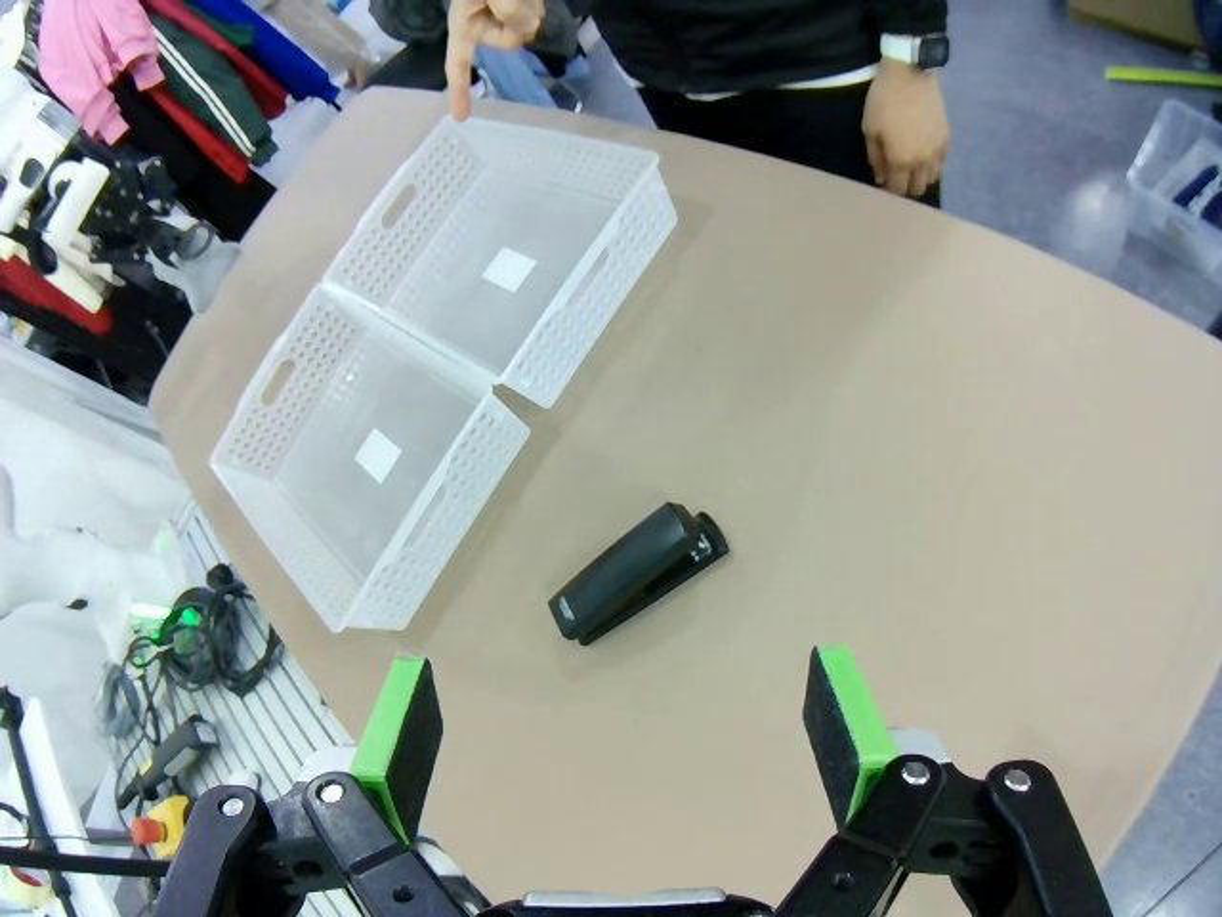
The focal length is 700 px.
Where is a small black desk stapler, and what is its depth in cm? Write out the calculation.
Pixel: (673, 543)
Edge pixels: (556, 621), (711, 519)
Apparent size = sqrt((711 - 556)^2 + (621 - 519)^2) = 186 px
True size: about 11.9 cm
Distance from the camera = focal length * true size / apparent size = 700 * 11.9 / 186 = 44.8 cm
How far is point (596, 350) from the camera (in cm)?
54.2
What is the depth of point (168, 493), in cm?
190.2
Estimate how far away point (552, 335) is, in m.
0.494
